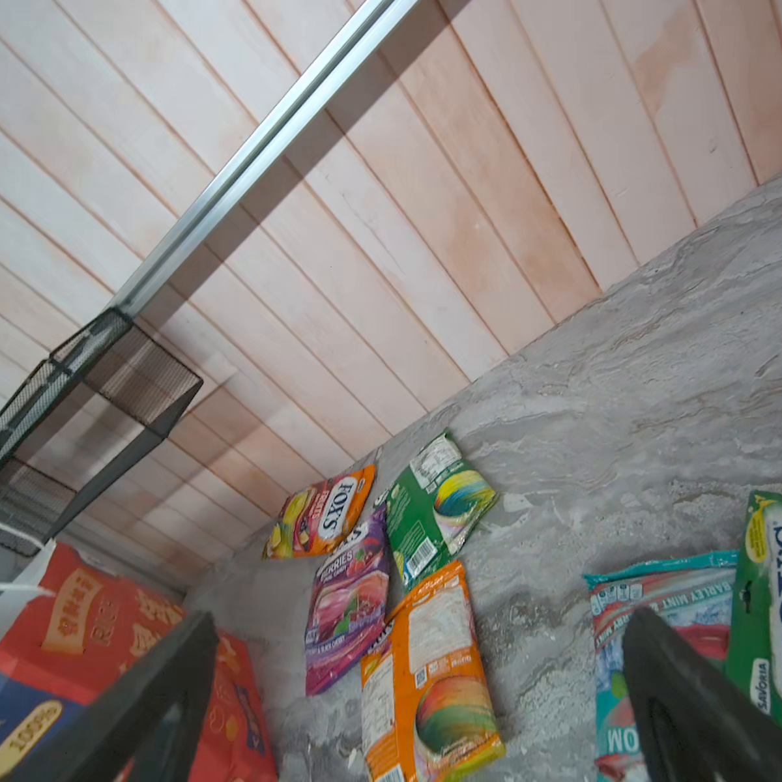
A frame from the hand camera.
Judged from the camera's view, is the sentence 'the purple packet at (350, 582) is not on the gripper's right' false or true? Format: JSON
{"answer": "true"}
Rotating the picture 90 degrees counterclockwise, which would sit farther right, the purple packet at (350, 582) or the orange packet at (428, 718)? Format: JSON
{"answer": "the orange packet"}
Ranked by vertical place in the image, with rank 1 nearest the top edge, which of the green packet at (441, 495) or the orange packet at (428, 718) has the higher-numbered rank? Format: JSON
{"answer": "the orange packet"}
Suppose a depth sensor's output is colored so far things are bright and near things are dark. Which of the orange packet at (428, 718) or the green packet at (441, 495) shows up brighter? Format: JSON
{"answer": "the green packet"}
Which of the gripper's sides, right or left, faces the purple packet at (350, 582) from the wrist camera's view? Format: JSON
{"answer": "left"}
